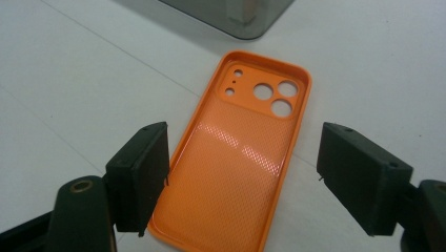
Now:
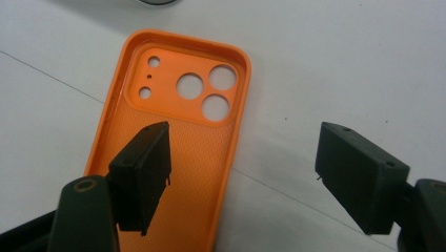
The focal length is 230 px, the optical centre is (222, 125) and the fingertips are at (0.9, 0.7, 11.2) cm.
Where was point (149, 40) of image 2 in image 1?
[238, 58]
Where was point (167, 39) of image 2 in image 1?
[251, 58]
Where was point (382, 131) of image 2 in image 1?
[416, 143]
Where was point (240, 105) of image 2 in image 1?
[301, 107]
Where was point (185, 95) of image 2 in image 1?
[259, 96]
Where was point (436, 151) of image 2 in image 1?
out of view
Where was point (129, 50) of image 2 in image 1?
[224, 63]
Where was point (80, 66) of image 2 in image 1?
[184, 71]
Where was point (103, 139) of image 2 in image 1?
[198, 117]
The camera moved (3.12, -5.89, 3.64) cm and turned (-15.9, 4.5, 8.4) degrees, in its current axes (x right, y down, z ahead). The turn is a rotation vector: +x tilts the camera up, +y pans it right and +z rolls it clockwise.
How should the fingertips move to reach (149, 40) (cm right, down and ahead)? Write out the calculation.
In image 1: (238, 58)
Lens distortion: small
Without the rotation = (238, 58) rotated by (15.9, -4.5, -8.4) degrees = (204, -20)
Parallax in y = -20 - 40 = -60 px
Pixels from centre = -20 - 125 = -145 px
Depth = (focal length · move down - pixels from centre · move ahead) / parallax = (230 · (-5.89) - (-145) · 3.64) / (-60) = (-1354.7 - (-527.8)) / (-60) = -826.9 / (-60) = 13.8 cm
Right of the camera = (x - centre x) · depth / focal length = (149 - 222) · 13.8 / 230 = -4.4 cm
Down from the camera = (y - centre y) · depth / focal length = (40 - 125) · 13.8 / 230 = -5.1 cm
From the fingertips = (right, down, depth) - fingertips = (-4.4, -5.1, 13.8) - (0.9, 0.7, 11.2) = (-5.3, -5.8, 2.6) cm
Is that point where the fingertips would close? no
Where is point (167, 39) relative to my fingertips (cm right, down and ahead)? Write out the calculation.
In image 1: (251, 58)
Lens distortion: small
Without the rotation = (251, 58) rotated by (15.9, -4.5, -8.4) degrees = (219, -21)
Parallax in y = -21 - 39 = -60 px
Pixels from centre = -21 - 125 = -146 px
Depth = (focal length · move down - pixels from centre · move ahead) / parallax = (230 · (-5.89) - (-146) · 3.64) / (-60) = (-1354.7 - (-531.44)) / (-60) = -823.26 / (-60) = 13.7 cm
Right of the camera = (x - centre x) · depth / focal length = (167 - 222) · 13.7 / 230 = -3.3 cm
Down from the camera = (y - centre y) · depth / focal length = (39 - 125) · 13.7 / 230 = -5.1 cm
From the fingertips = (right, down, depth) - fingertips = (-3.3, -5.1, 13.7) - (0.9, 0.7, 11.2) = (-4.2, -5.8, 2.5) cm
Is that point where the fingertips would close? no
